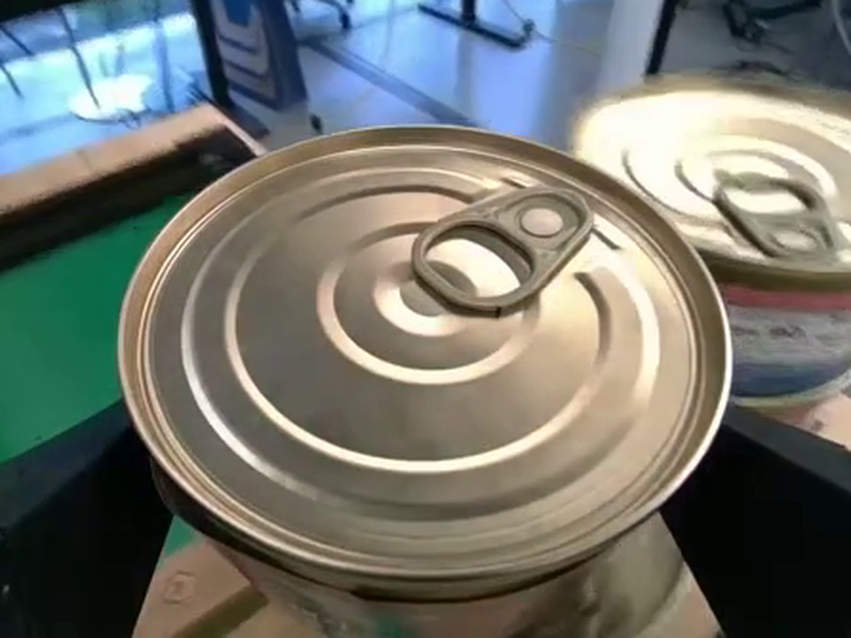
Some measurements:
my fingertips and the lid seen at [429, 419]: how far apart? 0.032 meters
